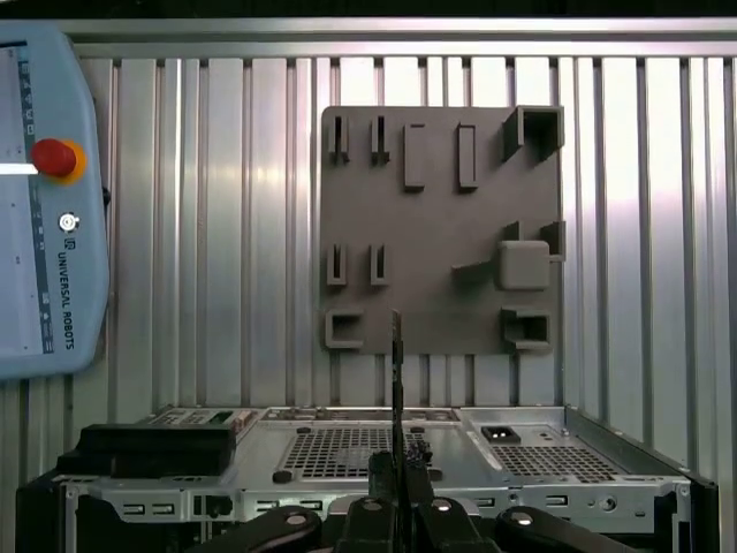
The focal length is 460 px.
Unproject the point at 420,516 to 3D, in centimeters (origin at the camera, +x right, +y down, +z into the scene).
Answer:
(1.2, 5.6, 10.8)

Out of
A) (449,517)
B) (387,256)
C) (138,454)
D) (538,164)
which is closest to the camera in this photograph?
(449,517)

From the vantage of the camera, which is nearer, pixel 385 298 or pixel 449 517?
pixel 449 517

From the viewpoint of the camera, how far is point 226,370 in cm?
40.0

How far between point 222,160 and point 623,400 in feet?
1.35

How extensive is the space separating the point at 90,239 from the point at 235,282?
0.12 metres

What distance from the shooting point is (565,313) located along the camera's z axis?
0.40 metres

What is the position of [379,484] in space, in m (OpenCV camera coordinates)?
(0.003, 0.060, 0.134)

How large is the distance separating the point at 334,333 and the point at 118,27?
338mm

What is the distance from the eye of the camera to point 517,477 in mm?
243

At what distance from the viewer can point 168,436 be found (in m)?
0.26

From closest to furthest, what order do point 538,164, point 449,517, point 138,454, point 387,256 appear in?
point 449,517, point 138,454, point 387,256, point 538,164

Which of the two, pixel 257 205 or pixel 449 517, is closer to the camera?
pixel 449 517

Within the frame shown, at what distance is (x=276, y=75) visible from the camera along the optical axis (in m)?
0.41

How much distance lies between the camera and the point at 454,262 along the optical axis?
39.6 cm

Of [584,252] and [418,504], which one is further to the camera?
[584,252]

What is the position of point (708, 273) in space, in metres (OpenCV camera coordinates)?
(0.302, -0.007, 0.400)

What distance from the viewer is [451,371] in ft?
1.31

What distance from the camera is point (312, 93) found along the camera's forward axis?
40.7cm

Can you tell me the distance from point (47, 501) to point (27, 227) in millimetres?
242

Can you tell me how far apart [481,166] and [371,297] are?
0.15 metres

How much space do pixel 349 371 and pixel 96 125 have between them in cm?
29.8

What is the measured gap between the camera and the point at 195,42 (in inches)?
16.20
